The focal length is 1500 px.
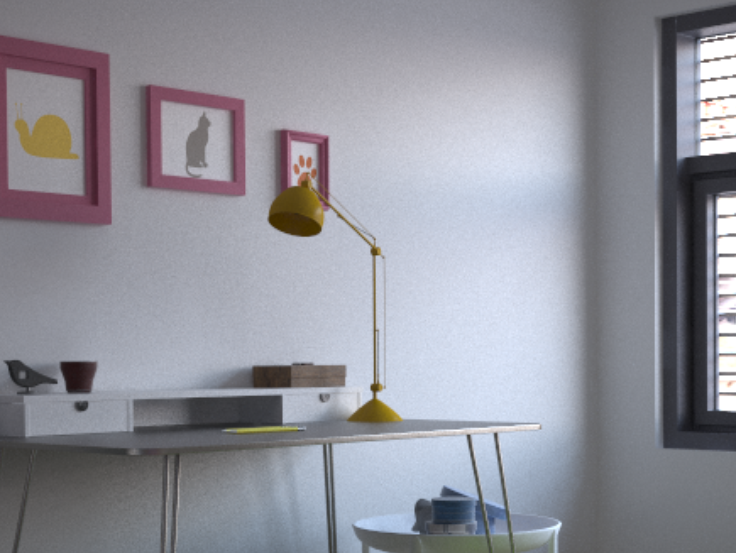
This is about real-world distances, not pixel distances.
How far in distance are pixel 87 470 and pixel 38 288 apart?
486 millimetres

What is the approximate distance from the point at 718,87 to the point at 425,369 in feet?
5.06

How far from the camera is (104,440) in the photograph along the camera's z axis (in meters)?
3.32

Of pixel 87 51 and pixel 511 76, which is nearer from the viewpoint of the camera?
pixel 87 51

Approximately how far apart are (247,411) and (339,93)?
104 cm

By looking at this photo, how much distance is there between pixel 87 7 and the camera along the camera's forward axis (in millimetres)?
3939

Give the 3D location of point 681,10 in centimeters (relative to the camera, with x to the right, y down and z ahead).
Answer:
(109, -92, 527)

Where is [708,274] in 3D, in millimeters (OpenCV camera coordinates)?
(1210, -6, 5305)

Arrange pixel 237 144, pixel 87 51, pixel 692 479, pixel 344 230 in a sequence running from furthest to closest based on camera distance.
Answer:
pixel 692 479
pixel 344 230
pixel 237 144
pixel 87 51

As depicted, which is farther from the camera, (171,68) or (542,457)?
(542,457)

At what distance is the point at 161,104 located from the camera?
4.09m

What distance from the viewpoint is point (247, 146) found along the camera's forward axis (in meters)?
4.30

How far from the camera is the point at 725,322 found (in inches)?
208

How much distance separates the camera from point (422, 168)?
4825 millimetres

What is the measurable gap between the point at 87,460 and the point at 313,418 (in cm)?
65

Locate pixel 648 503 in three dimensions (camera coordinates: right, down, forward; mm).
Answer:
(1005, 809, 5279)

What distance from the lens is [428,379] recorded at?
480 cm

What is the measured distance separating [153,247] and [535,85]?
1777 millimetres

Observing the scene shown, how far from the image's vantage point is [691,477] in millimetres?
5159

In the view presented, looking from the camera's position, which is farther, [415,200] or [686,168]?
[686,168]

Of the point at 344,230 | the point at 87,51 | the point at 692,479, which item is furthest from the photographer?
the point at 692,479

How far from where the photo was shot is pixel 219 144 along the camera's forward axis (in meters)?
4.22

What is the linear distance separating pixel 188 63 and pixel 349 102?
62 cm
